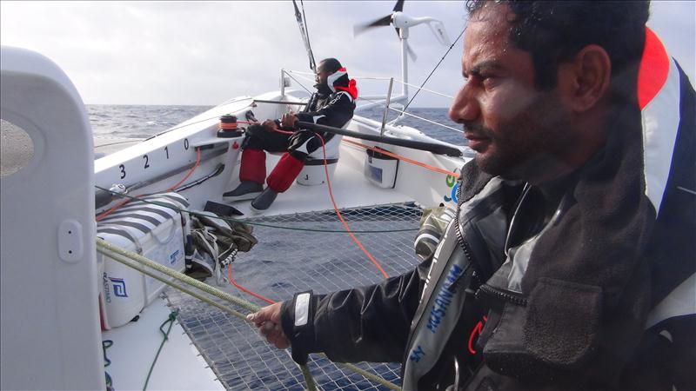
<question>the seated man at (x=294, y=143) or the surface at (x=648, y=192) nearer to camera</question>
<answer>The surface at (x=648, y=192)</answer>
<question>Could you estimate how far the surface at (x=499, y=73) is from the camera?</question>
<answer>Approx. 1.81 meters</answer>
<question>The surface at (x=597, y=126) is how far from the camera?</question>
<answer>Approx. 1.77 meters</answer>
